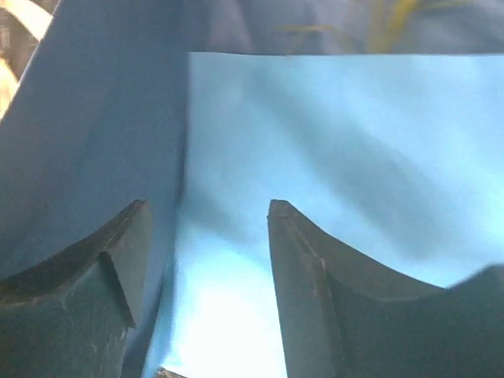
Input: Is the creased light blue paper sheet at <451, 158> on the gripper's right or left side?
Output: right
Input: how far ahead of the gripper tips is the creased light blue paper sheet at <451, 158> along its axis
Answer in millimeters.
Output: 46
